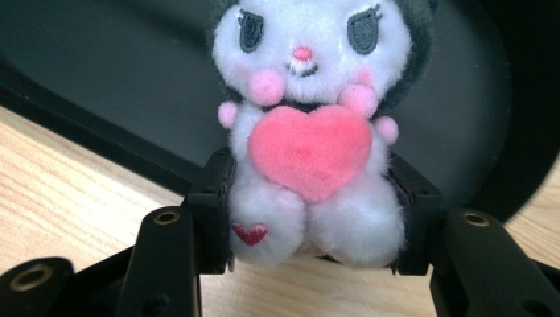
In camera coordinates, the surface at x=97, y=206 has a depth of 0.134 meters.
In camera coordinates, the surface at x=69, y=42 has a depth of 0.138 meters.
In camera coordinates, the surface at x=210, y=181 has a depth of 0.080 meters.
